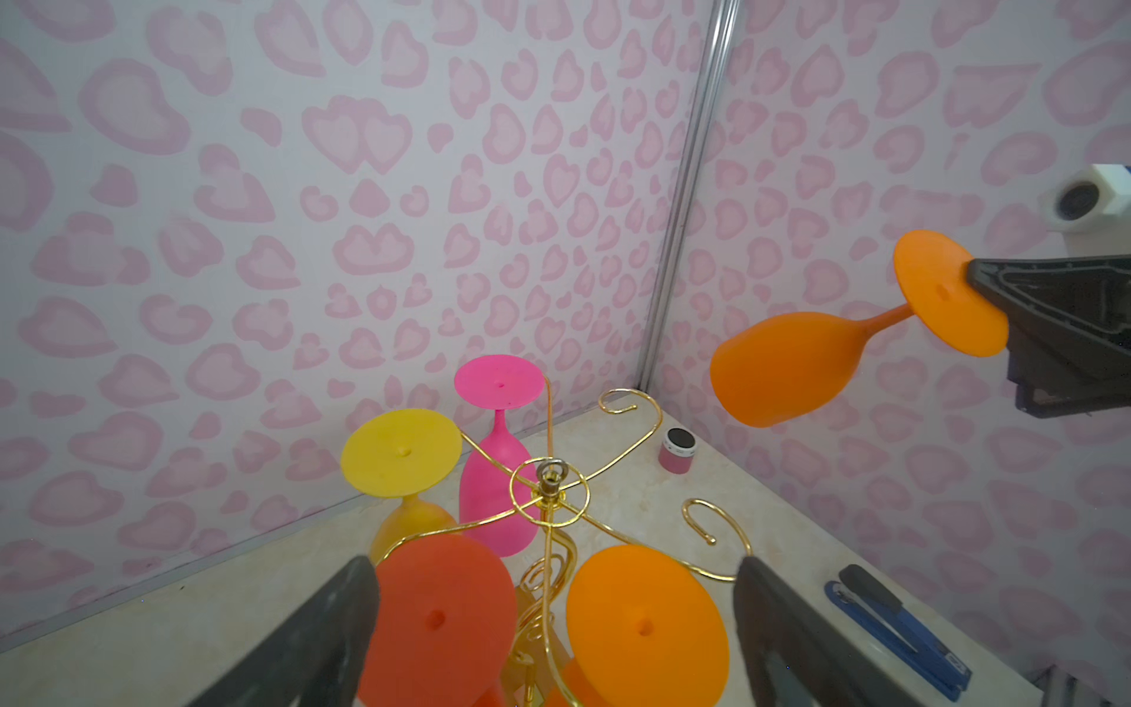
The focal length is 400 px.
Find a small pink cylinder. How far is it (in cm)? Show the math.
Pixel: (681, 443)
Opposite edges: (670, 472), (684, 429)
Span in pixels = sqrt((684 - 670)^2 + (472 - 429)^2) = 45 px
Physical span ≈ 8.1 cm
Depth = focal length * physical span / span in pixels = 400 * 8.1 / 45 = 72.0 cm
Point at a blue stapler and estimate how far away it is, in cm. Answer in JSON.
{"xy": [862, 597], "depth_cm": 53.7}
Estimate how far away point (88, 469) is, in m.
0.447
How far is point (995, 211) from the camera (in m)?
0.497
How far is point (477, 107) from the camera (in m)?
0.541
